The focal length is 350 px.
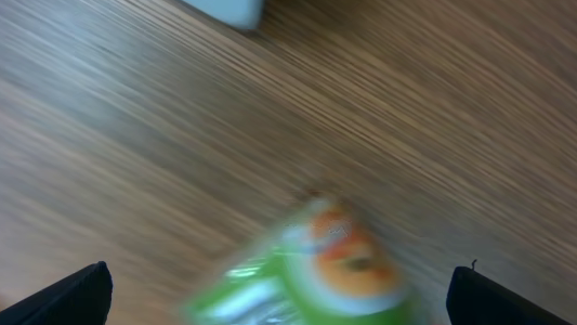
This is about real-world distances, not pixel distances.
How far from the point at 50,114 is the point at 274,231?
0.113 meters

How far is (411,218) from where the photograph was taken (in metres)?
0.167

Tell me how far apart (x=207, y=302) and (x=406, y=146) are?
0.117 m

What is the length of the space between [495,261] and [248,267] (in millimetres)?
118

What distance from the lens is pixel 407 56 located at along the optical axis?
16.2 cm

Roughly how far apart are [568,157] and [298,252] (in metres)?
0.138

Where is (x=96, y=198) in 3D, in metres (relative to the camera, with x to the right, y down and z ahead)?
(-0.087, 0.016, 0.156)

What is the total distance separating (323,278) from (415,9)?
0.130m

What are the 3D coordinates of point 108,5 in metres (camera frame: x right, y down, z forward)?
(-0.080, -0.070, 0.151)

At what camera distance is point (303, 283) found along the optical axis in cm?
15.9

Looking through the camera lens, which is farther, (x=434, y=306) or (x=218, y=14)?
(x=434, y=306)

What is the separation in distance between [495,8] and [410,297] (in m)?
0.142

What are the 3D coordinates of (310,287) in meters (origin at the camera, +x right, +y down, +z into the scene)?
(0.010, 0.056, 0.159)

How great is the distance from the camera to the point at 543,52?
0.547 feet

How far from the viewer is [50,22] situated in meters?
0.150

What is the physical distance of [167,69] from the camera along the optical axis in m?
0.155

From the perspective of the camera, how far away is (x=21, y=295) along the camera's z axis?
156mm

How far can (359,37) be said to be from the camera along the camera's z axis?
6.29 inches

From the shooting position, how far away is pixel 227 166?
0.522 feet
